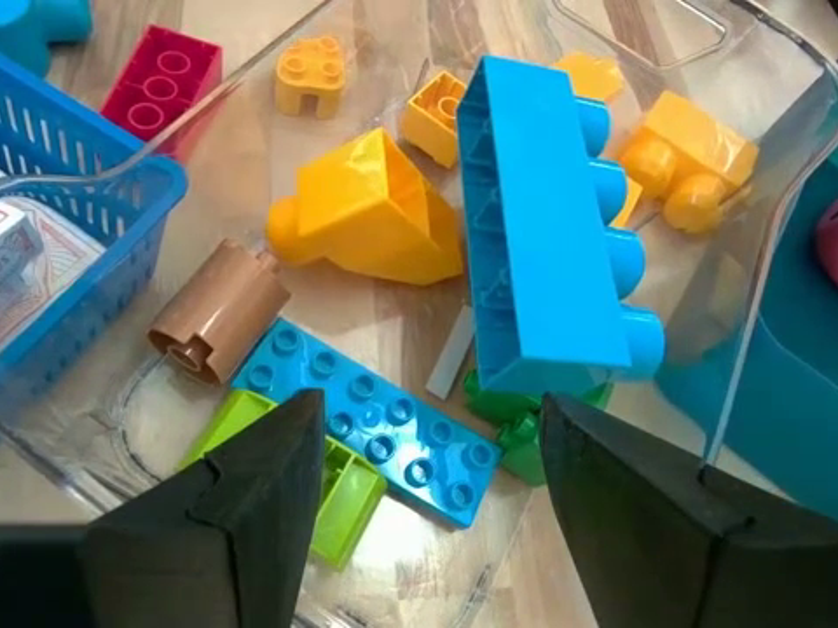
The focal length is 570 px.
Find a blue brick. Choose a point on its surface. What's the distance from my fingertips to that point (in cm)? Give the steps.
Where the fingertips would meet: at (436, 415), depth ~ 10.9 cm
Blue brick: at (437, 461), depth ~ 20.2 cm
Ahead = object depth - fingertip depth = 20.2 - 10.9 = 9.3 cm
Right of the fingertips ~ 0.9 cm
Down from the fingertips ~ 3.2 cm
Distance = sqrt(ahead**2 + right**2 + down**2) = sqrt(9.3**2 + 0.9**2 + 3.2**2) = 9.9 cm
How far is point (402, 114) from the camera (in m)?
0.267
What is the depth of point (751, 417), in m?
0.225
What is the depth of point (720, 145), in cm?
28.9
